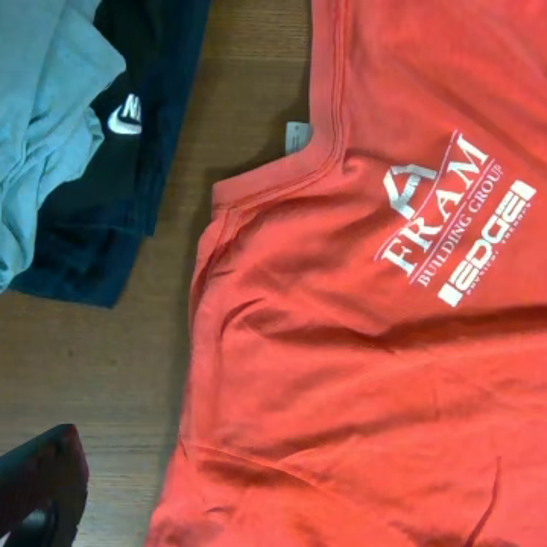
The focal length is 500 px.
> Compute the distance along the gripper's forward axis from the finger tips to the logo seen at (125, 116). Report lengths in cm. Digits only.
22.4
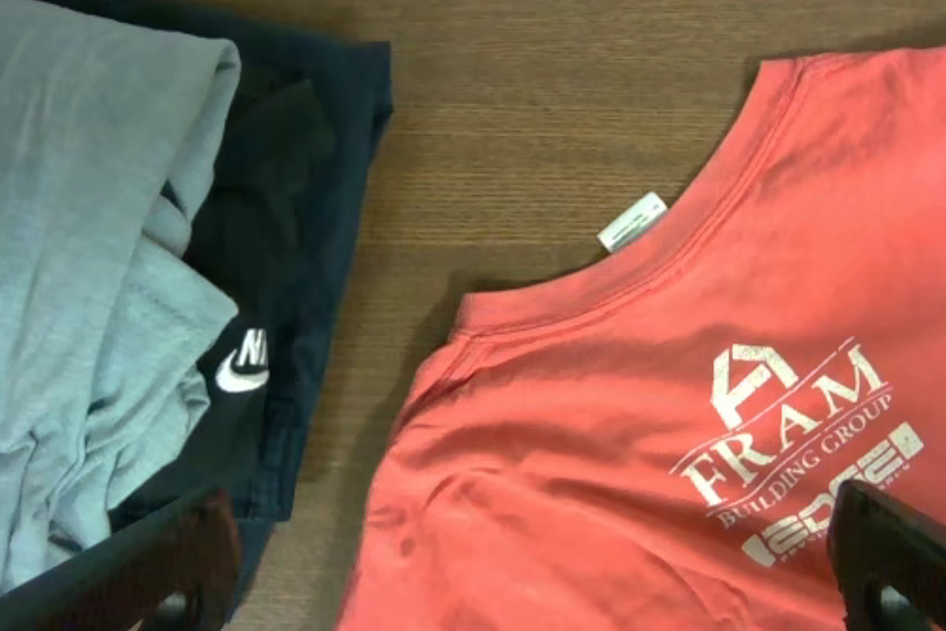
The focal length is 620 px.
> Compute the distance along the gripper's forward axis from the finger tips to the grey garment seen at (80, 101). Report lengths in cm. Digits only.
13.3
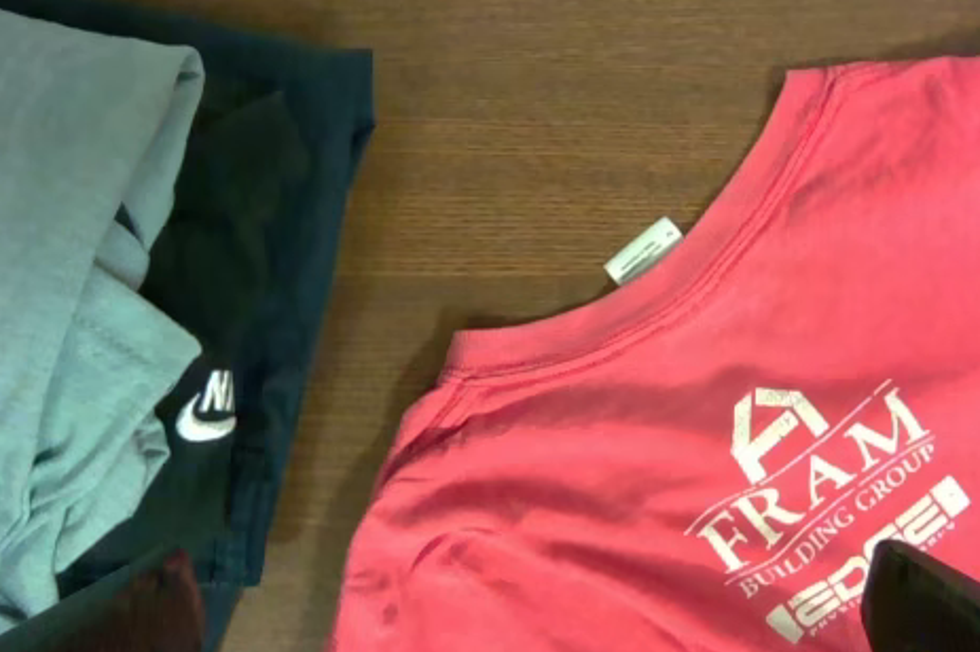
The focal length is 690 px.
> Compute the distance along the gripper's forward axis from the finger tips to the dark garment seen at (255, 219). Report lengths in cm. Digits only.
15.8
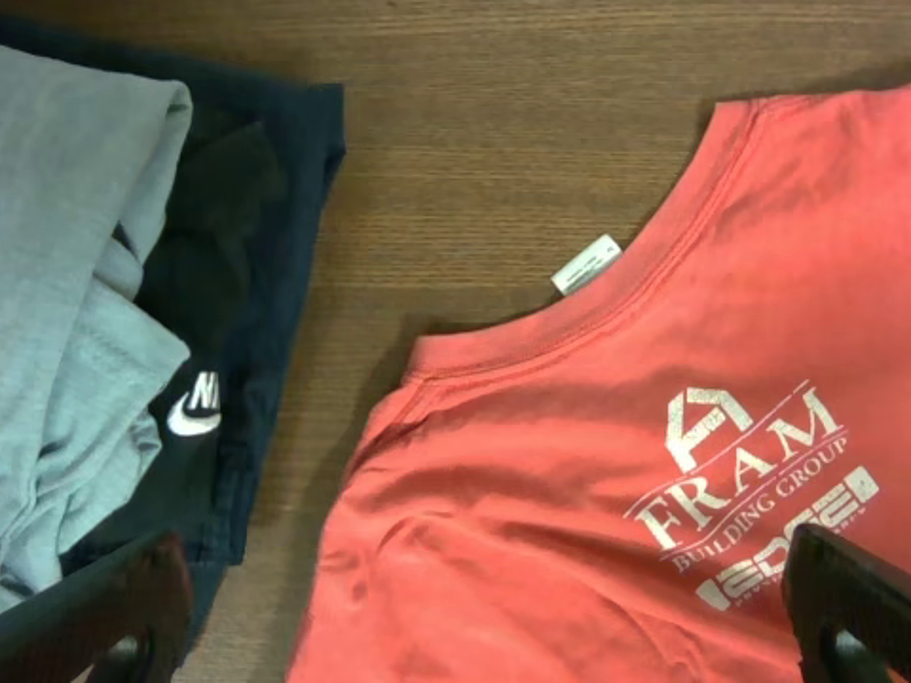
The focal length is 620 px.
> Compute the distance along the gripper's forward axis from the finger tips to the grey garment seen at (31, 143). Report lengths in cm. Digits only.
13.2
